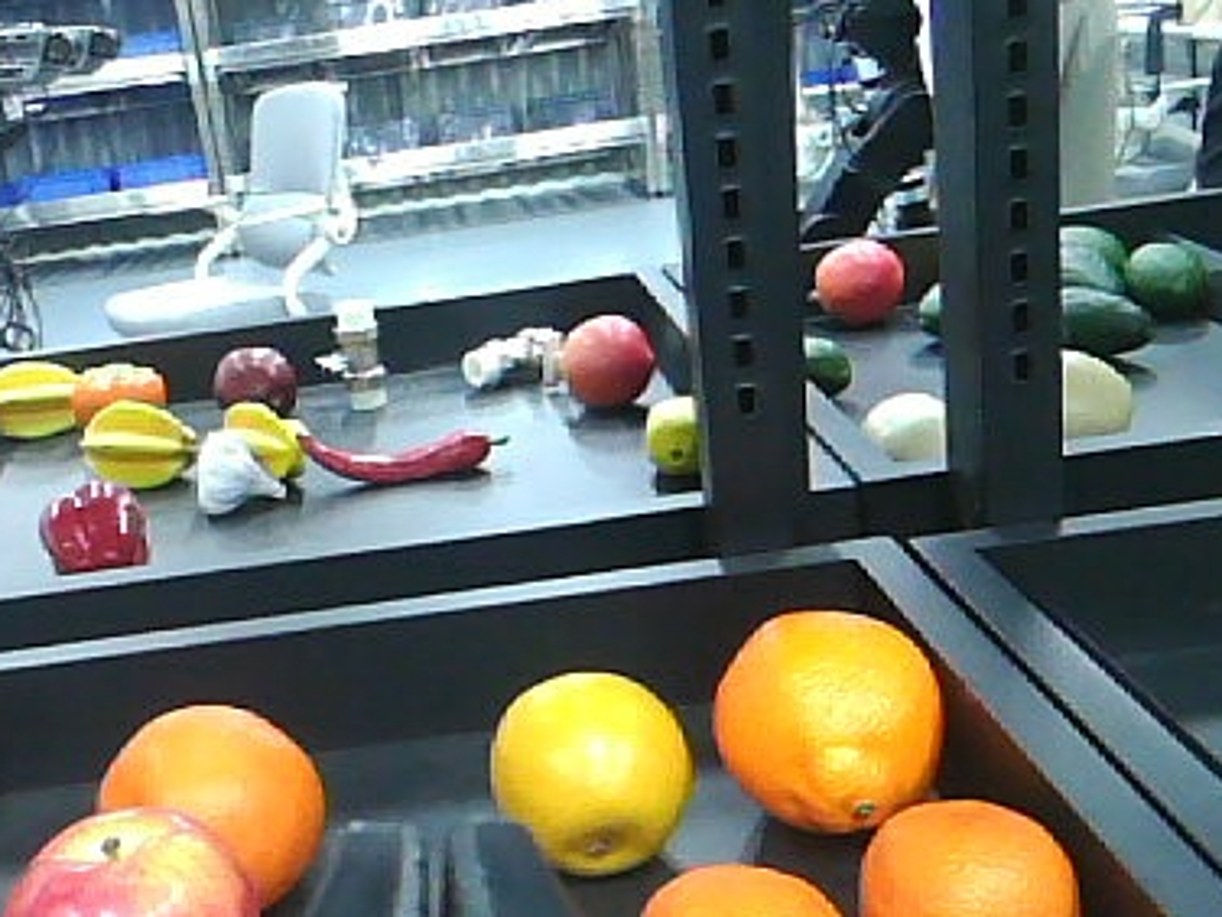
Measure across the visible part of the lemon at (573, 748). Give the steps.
Actual span ≈ 8.4 cm
Endpoints: (520, 695), (664, 840)
Apparent span = √((664 − 520)² + (840 − 695)²) = 204 px
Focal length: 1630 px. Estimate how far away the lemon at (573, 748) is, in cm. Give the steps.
Depth = focal length × actual span ÷ apparent span = 1630 × 8.4 ÷ 204 = 67.1 cm
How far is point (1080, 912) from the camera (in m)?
0.55
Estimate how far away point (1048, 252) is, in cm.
78.0
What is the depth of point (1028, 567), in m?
0.80
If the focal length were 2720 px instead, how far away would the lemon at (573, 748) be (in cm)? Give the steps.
Depth = focal length × actual span ÷ apparent span = 2720 × 8.4 ÷ 204 = 112.0 cm
